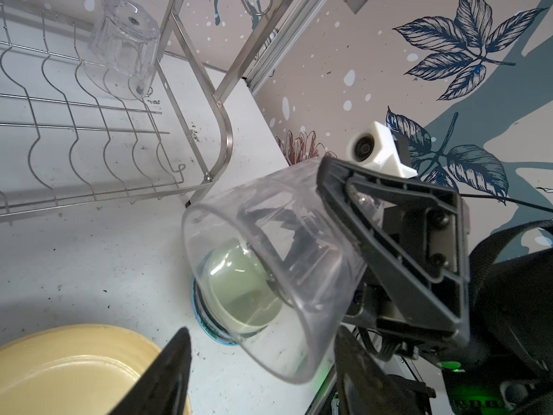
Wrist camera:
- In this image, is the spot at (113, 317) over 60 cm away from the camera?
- no
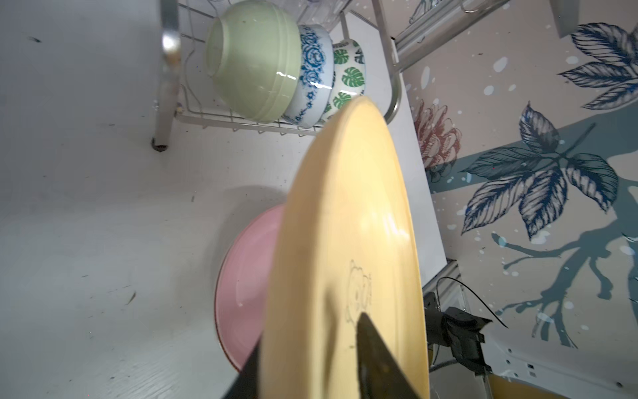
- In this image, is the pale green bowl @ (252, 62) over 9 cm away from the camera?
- yes
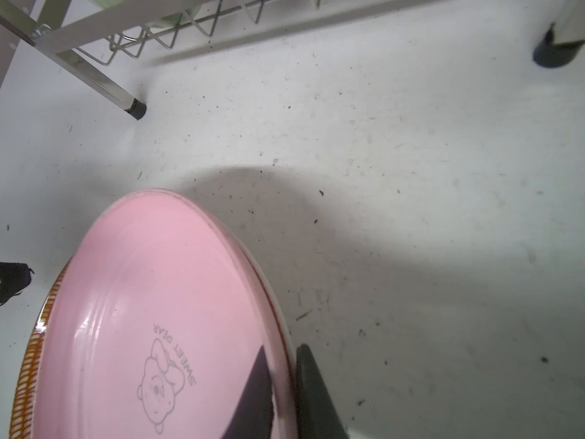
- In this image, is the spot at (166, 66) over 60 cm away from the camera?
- no
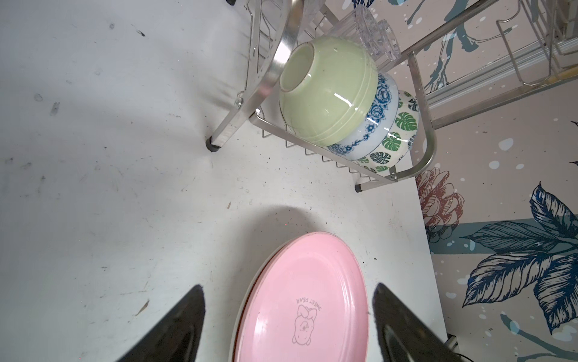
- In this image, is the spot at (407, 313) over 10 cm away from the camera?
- no
